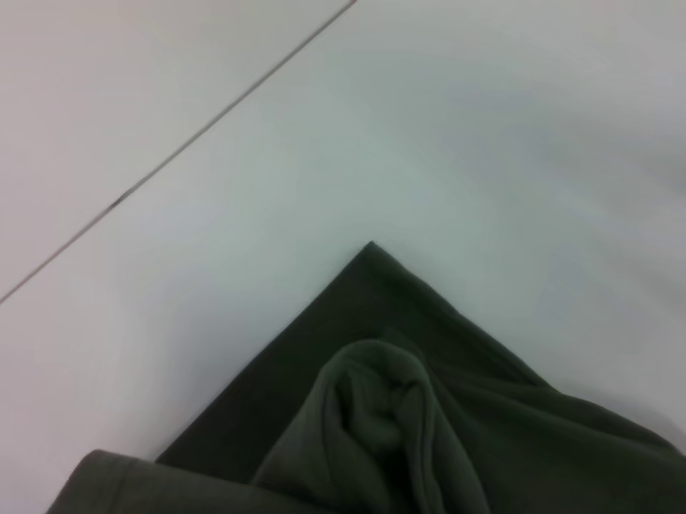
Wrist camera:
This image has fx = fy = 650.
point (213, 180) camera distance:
40 centimetres
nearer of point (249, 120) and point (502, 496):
point (502, 496)
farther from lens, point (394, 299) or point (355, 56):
point (355, 56)
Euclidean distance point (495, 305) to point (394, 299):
6 centimetres
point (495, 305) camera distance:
37 centimetres
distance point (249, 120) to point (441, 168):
13 centimetres
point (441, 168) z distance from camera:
40 centimetres
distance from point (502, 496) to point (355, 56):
29 centimetres
